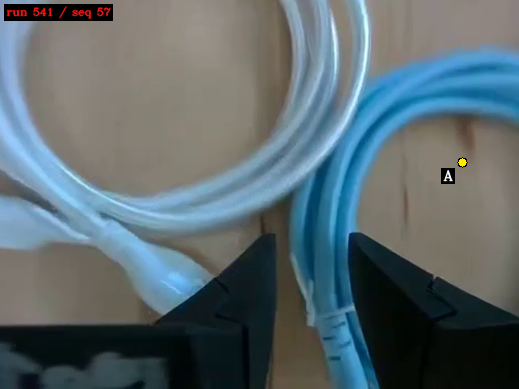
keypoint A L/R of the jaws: Right.
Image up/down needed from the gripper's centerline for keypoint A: Up.
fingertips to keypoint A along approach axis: 4 centimetres.
